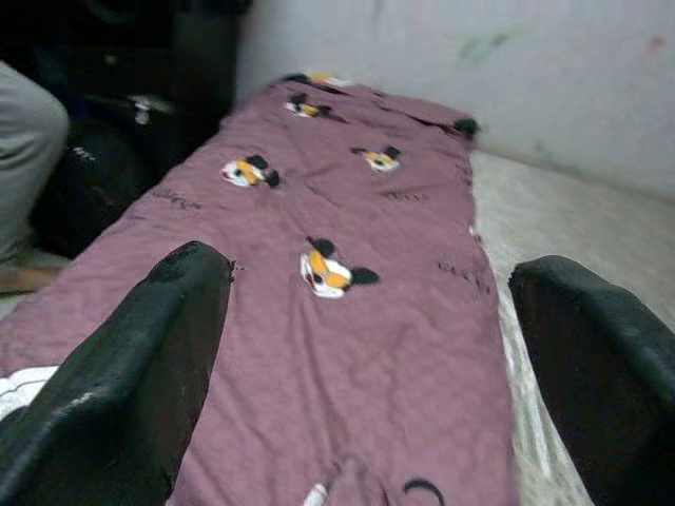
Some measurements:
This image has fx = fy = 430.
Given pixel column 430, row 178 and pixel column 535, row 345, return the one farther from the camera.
pixel column 430, row 178

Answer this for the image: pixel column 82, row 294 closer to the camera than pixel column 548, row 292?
no

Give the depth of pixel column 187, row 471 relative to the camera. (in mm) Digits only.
401

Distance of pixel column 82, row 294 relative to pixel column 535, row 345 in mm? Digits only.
600

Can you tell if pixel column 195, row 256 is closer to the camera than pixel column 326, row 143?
yes

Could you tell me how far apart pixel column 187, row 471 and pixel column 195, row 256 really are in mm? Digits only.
393

